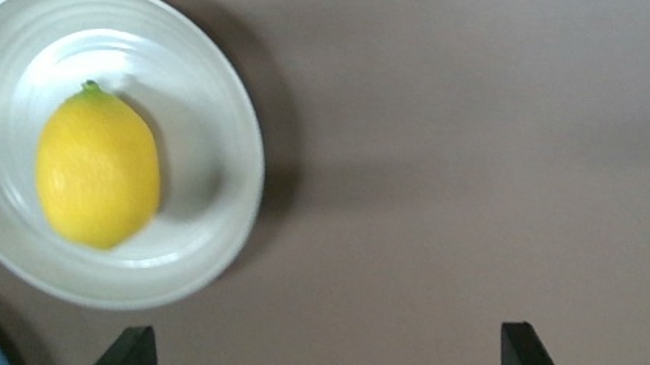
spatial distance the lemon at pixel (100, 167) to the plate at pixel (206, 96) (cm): 7.2
